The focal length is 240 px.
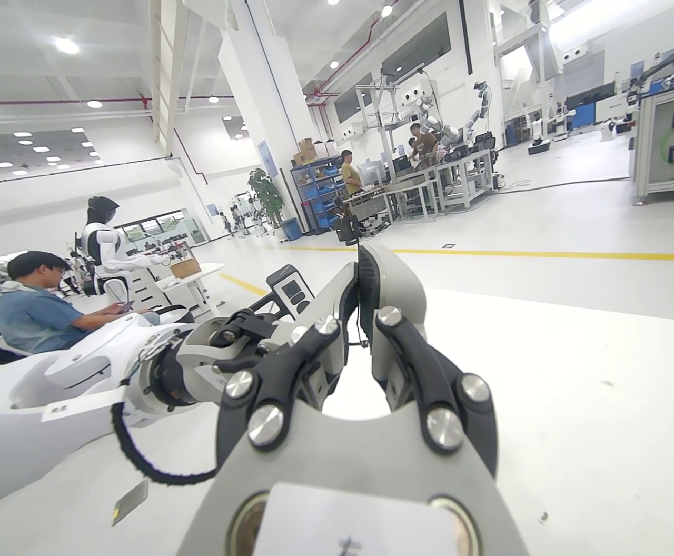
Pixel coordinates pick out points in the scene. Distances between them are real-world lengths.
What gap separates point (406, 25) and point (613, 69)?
4373mm

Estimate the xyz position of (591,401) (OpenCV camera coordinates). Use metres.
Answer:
(0.315, 0.191, 0.315)

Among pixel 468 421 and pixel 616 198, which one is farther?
pixel 616 198

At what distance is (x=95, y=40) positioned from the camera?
4407 millimetres

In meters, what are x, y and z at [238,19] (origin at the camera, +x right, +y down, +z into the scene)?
(-2.147, -4.365, 4.250)

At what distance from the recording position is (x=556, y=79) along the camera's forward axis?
4.930 metres

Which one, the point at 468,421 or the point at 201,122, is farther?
the point at 201,122

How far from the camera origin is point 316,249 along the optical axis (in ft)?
14.260

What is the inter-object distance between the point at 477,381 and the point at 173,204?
806.6 centimetres

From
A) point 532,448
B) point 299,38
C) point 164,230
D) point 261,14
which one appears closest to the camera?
point 532,448

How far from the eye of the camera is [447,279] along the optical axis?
6.875 ft

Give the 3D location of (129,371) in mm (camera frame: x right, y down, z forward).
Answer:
(-183, 90, 189)

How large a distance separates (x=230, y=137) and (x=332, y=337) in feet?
27.314

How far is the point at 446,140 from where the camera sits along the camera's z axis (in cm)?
378.3

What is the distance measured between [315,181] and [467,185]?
2.957 metres

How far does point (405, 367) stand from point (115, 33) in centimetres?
776.0

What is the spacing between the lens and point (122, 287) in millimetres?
2154

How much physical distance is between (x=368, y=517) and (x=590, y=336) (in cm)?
54.7

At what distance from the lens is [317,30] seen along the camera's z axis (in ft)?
17.395

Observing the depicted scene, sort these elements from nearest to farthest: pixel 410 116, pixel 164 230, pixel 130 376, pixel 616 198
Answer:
pixel 130 376, pixel 616 198, pixel 410 116, pixel 164 230

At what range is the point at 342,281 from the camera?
4.52 inches

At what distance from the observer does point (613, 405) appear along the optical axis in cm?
30.4

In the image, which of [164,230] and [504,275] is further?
[164,230]
